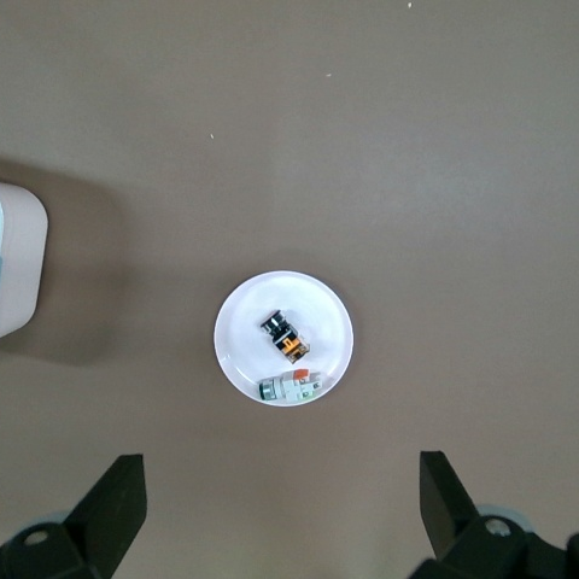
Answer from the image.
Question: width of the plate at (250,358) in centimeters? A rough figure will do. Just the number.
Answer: 18

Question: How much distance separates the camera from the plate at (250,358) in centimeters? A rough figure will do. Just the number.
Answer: 64

